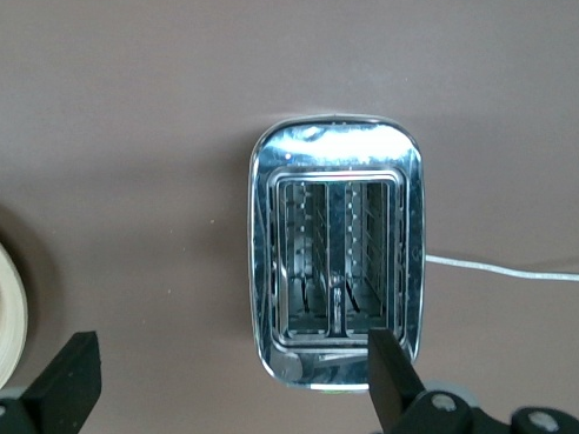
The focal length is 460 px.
Locate the toaster and estimate the distance from the camera (centimetres). Return JSON. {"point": [338, 247], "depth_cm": 39.6}
